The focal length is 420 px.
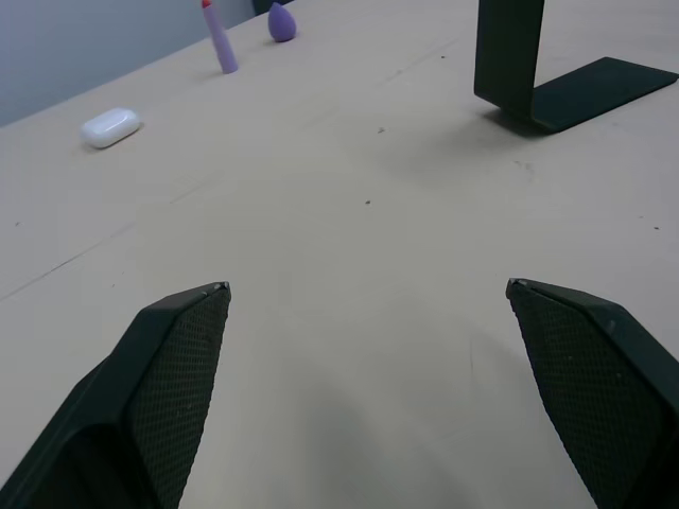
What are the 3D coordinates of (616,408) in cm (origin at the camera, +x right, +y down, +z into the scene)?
(4.5, 2.4, 6.5)

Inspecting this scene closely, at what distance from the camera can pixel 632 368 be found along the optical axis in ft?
0.202

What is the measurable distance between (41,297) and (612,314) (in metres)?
0.290

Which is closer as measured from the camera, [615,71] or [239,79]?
[615,71]

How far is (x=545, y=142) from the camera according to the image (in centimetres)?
25.0

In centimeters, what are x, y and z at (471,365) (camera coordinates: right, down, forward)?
(5.0, 3.9, 15.0)

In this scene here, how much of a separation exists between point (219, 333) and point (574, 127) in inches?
10.08

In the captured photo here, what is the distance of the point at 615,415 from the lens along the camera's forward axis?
0.065m

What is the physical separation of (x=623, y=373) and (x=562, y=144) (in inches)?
8.69

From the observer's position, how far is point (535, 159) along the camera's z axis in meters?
0.240

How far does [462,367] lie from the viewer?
15.1 cm

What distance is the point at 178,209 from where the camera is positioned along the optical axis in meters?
0.295

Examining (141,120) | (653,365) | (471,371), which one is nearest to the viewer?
(653,365)

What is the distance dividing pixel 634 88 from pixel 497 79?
0.097 meters

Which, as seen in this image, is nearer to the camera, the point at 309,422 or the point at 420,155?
the point at 309,422

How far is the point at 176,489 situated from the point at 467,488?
0.083 metres

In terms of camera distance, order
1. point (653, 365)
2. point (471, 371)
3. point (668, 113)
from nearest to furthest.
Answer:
1. point (653, 365)
2. point (471, 371)
3. point (668, 113)

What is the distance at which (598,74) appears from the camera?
28.7 centimetres

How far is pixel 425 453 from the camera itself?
5.26 inches

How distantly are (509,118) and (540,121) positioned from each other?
0.099 ft

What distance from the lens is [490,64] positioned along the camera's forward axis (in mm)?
248

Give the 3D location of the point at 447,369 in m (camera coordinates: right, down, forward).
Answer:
(0.042, 0.041, 0.153)

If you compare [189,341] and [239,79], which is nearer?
[189,341]
